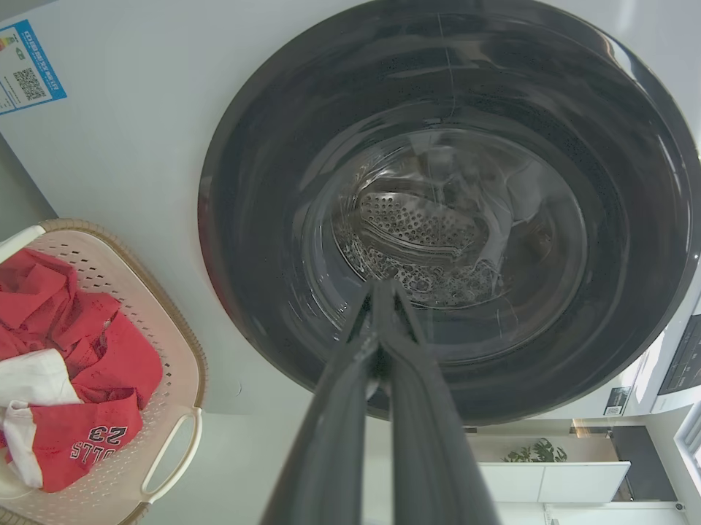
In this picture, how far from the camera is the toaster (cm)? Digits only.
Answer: no toaster in view
